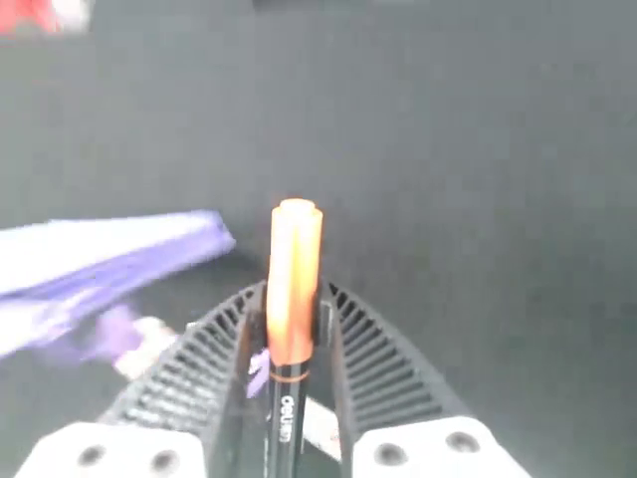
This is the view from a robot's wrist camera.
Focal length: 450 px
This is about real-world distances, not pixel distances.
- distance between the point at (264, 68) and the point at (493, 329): 9.5 inches
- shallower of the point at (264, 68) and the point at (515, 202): the point at (515, 202)
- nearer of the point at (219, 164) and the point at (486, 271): the point at (486, 271)
